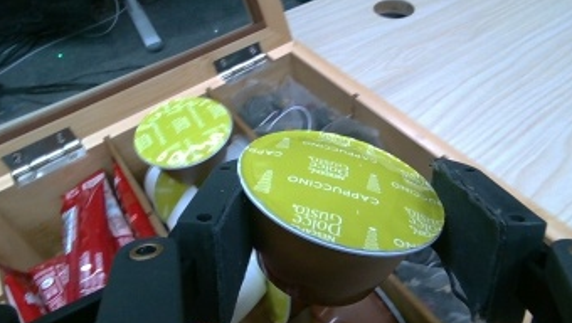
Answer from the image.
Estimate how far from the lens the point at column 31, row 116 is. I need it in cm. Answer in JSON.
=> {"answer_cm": 23.0}
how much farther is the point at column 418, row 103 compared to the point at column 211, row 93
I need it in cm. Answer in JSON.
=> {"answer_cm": 8.2}
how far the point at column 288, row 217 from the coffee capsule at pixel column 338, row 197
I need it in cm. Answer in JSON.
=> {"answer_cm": 1.5}
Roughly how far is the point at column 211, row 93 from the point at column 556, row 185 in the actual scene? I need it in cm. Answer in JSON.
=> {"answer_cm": 25.9}
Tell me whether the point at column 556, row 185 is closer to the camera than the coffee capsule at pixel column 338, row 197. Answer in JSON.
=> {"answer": false}
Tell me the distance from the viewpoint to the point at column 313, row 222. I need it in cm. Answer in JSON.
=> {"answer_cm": 7.8}
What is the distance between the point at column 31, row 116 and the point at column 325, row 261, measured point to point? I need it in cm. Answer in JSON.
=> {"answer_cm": 22.7}
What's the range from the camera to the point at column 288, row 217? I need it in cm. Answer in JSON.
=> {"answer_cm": 7.8}
